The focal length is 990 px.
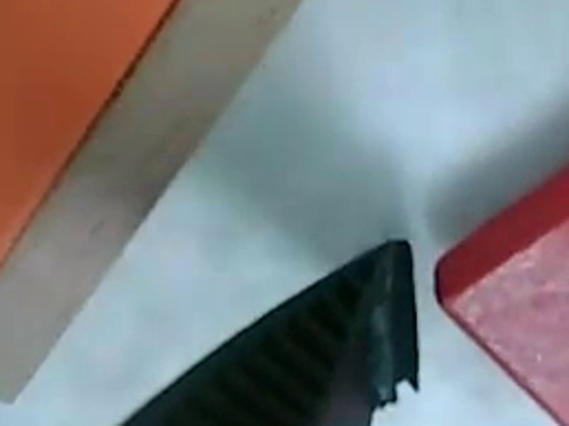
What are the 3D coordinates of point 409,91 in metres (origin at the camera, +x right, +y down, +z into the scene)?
(0.013, -0.013, 0.107)

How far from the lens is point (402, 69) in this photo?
0.11m

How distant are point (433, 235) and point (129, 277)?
37 mm

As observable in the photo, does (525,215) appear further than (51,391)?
No

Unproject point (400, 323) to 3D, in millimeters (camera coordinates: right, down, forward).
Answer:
(13, 12, 112)

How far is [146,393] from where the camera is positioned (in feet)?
0.44

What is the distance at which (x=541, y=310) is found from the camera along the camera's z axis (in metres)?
0.11

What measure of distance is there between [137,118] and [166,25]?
1.2 cm

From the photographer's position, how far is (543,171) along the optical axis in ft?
0.36

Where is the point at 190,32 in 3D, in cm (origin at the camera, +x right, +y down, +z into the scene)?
(-0.9, -1.8, 10.2)

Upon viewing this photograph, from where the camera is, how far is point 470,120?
107 mm

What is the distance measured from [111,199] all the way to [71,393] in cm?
3.4

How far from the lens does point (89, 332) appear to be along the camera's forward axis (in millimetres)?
132

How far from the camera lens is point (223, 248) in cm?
12.2

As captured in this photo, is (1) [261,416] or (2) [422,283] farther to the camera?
(2) [422,283]

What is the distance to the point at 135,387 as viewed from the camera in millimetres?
135

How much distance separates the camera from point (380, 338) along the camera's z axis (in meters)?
0.11

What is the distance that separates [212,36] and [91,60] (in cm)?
1.3

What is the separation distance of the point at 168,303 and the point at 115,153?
24mm

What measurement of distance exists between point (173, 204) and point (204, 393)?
0.090 ft

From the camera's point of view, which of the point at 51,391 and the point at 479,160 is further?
the point at 51,391
